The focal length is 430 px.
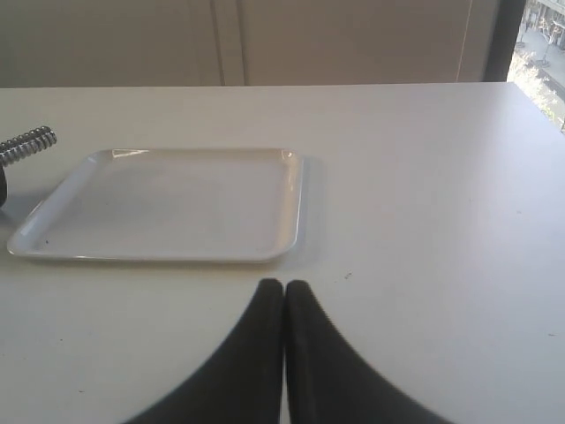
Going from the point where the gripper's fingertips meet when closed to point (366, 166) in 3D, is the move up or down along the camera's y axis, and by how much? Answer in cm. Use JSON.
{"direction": "up", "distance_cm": 6.4}

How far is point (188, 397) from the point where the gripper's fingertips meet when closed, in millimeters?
56

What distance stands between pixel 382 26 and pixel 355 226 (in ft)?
1.751

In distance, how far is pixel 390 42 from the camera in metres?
0.836

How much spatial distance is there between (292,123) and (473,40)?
17.63 inches

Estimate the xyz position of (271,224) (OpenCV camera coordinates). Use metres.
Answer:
(-0.011, 0.033, 0.437)

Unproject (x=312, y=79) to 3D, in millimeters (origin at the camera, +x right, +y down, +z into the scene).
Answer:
(63, -228, 882)

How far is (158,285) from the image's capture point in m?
0.376

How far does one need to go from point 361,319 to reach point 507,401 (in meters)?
0.105

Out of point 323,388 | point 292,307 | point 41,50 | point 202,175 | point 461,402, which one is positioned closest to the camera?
point 323,388

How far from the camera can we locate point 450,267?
0.374m

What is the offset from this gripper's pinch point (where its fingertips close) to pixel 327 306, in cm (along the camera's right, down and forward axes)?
(3.4, 5.7, 22.6)

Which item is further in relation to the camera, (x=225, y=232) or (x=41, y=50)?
(x=41, y=50)

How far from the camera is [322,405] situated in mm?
62

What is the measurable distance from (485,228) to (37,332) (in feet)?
1.296

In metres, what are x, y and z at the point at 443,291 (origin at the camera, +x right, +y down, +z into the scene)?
(0.130, 0.080, 0.351)

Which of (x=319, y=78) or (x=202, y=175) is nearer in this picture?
(x=202, y=175)

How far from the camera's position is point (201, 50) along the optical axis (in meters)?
0.854

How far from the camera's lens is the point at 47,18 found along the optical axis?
82.8 cm

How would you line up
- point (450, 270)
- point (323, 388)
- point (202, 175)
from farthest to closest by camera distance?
point (202, 175) → point (450, 270) → point (323, 388)

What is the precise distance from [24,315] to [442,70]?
2.658 feet

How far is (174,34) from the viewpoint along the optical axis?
837mm

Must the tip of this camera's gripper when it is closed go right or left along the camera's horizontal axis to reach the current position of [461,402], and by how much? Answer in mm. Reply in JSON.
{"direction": "right", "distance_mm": 111}

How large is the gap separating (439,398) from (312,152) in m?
0.337

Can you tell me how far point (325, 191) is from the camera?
1.576 ft

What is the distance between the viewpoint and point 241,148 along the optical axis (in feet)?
1.850

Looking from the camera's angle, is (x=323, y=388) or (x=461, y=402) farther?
(x=461, y=402)
